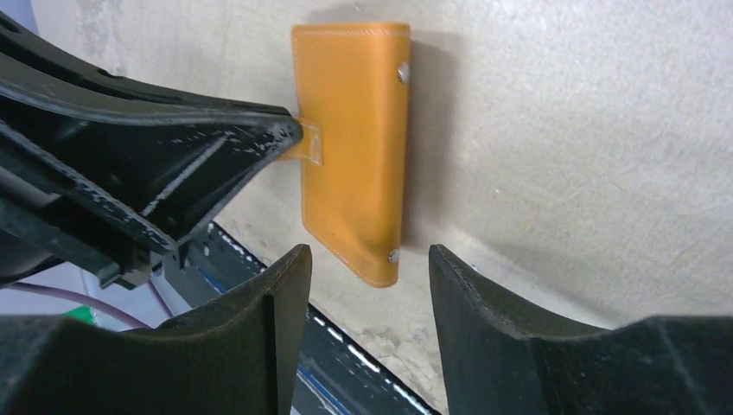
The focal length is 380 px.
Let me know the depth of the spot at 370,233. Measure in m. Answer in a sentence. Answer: Its depth is about 0.157 metres.
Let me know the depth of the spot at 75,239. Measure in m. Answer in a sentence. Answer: Its depth is about 0.139 metres.
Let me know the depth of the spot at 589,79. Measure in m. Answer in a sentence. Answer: Its depth is about 0.116 metres.
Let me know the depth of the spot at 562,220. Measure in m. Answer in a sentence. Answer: Its depth is about 0.135 metres.
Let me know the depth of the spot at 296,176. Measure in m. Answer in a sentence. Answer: Its depth is about 0.223 metres.
